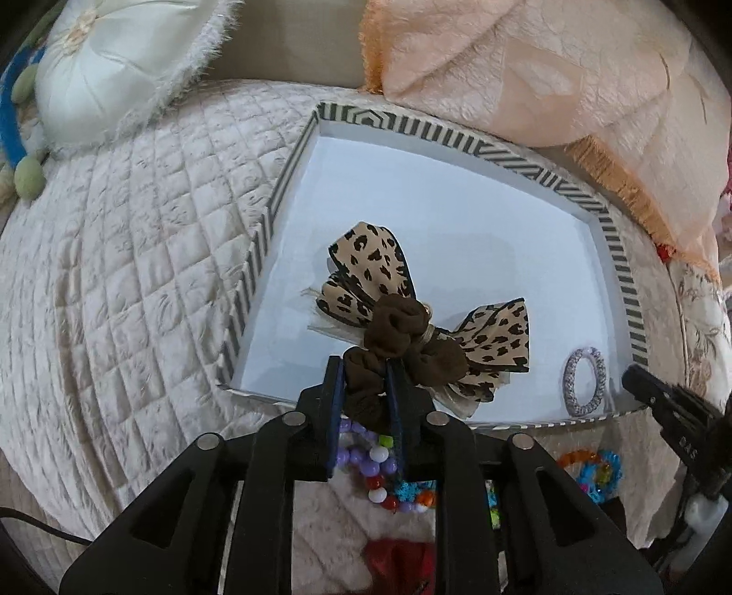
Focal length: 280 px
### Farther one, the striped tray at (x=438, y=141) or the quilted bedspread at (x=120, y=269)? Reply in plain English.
Of the striped tray at (x=438, y=141) and the quilted bedspread at (x=120, y=269), the one farther from the camera is the striped tray.

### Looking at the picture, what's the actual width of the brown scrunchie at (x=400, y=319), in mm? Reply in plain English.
In reality, the brown scrunchie at (x=400, y=319) is 25 mm wide.

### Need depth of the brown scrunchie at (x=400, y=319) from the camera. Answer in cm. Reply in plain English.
From the viewpoint of this photo, the brown scrunchie at (x=400, y=319) is 12.7 cm away.

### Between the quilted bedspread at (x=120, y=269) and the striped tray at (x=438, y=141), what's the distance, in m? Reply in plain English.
The direct distance between the quilted bedspread at (x=120, y=269) and the striped tray at (x=438, y=141) works out to 0.285 m.

